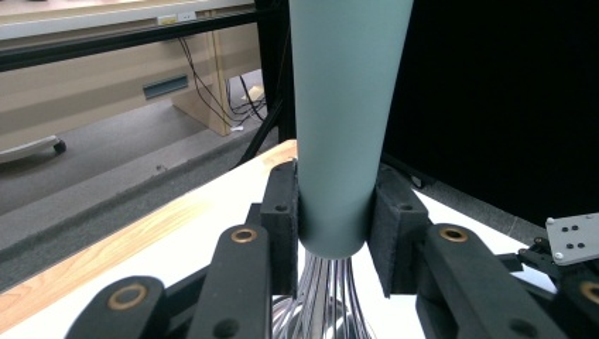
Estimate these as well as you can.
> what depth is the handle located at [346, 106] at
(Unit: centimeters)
It's roughly 7.1 cm from the lens.
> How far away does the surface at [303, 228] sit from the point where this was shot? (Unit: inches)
Roughly 3.8 in.
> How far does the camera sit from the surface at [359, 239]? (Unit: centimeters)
I'd estimate 9.5 cm.
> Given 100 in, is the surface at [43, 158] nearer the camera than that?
yes
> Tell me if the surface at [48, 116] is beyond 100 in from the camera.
no
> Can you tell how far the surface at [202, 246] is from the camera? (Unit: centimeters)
Close to 42.1 cm.
